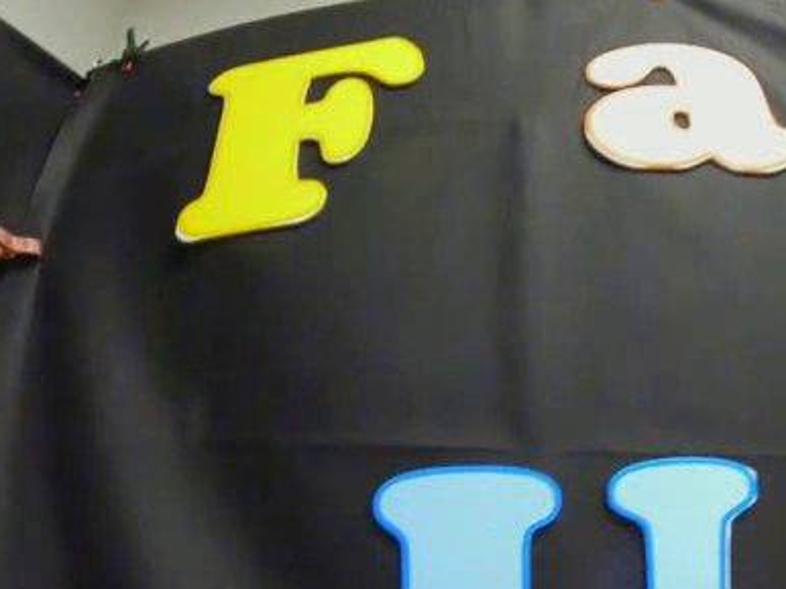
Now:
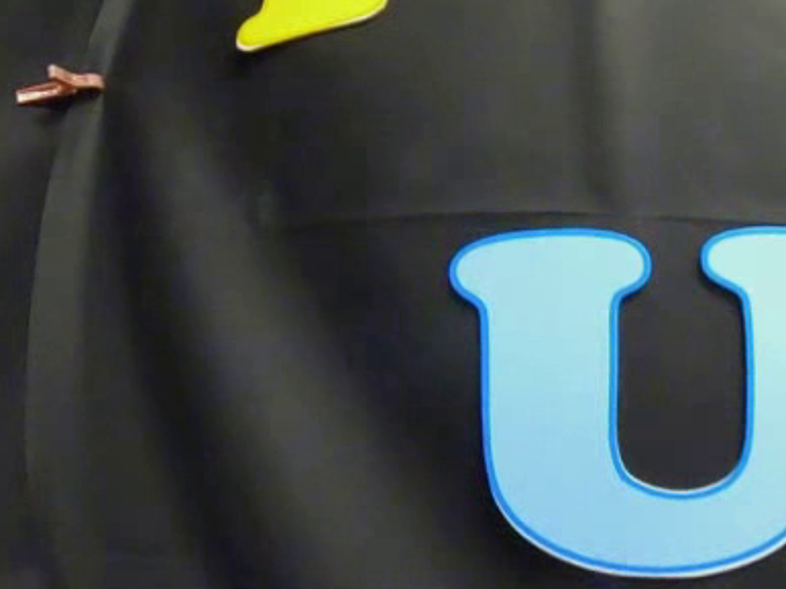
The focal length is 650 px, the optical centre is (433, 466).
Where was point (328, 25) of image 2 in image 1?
[267, 224]
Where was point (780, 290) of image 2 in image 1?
[679, 519]
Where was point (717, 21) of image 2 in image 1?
[635, 232]
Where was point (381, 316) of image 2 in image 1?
[306, 539]
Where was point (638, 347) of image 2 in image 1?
[548, 576]
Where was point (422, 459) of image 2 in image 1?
out of view
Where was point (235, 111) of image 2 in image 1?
[169, 307]
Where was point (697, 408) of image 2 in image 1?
out of view
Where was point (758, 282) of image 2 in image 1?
[659, 513]
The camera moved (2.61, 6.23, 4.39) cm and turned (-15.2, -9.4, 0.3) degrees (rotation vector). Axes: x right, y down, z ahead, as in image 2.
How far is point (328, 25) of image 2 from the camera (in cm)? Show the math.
In image 1: (267, 224)
Lens distortion: too large to triangulate
Estimated depth ≈ 52.4 cm
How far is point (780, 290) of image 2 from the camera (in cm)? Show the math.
In image 1: (679, 519)
Lens distortion: too large to triangulate
Estimated depth ≈ 42.7 cm
